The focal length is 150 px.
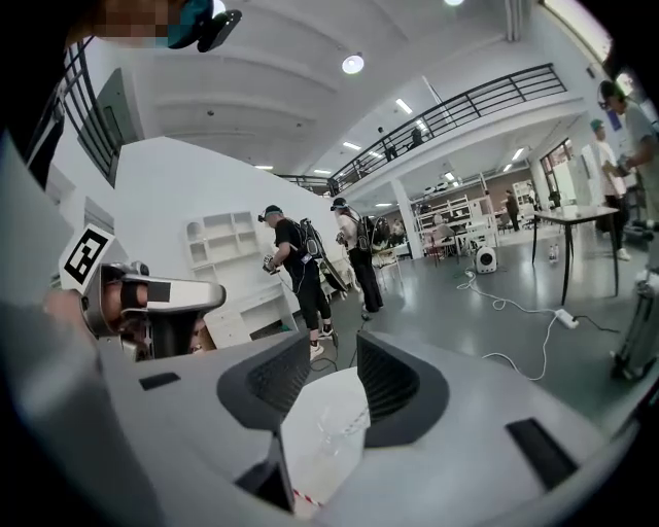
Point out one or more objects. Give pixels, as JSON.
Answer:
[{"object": "straw", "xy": [308, 498]}, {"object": "clear cup", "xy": [332, 432]}]

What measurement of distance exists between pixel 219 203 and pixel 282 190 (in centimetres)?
120.7

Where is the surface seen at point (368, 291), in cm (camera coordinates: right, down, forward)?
(50.2, 44.3, 211.4)

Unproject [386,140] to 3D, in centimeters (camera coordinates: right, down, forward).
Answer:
(242.4, -532.2, 572.3)

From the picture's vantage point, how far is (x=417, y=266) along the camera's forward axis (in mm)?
3702

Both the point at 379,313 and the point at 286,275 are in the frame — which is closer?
the point at 379,313

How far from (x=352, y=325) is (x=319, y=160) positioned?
8.236 m

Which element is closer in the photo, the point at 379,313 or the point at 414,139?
the point at 379,313

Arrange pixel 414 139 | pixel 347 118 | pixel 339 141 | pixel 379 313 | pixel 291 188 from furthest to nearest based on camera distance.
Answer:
1. pixel 339 141
2. pixel 347 118
3. pixel 414 139
4. pixel 291 188
5. pixel 379 313

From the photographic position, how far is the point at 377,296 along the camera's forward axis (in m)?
2.142

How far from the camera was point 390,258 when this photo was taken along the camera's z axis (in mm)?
2999

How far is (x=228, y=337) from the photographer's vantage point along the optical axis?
4.989ft

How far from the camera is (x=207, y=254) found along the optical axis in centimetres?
181.6

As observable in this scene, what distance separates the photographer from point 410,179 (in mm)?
4363

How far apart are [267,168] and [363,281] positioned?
820.4 cm

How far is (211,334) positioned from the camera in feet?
4.614

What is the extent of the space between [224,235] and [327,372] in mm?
2224

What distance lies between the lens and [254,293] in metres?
1.838
